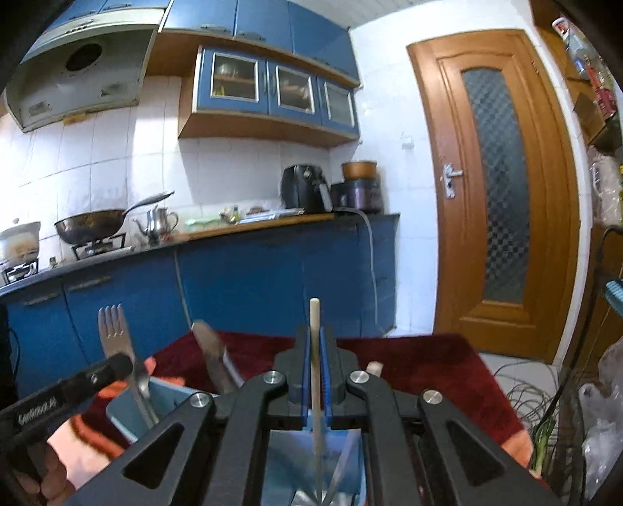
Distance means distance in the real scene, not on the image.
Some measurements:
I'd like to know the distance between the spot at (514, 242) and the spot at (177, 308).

Best guess: 145.2 cm.

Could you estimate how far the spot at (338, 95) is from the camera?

The camera is 123.7 cm from the spot at (338, 95).

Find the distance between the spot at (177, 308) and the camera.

About 63.0 cm from the camera.

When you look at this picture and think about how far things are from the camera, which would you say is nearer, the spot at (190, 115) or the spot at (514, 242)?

The spot at (190, 115), I think.

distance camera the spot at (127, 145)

77.2 cm from the camera.

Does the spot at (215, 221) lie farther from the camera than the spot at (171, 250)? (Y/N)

Y

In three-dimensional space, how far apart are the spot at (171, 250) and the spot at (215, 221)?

Just about 47.4 cm.

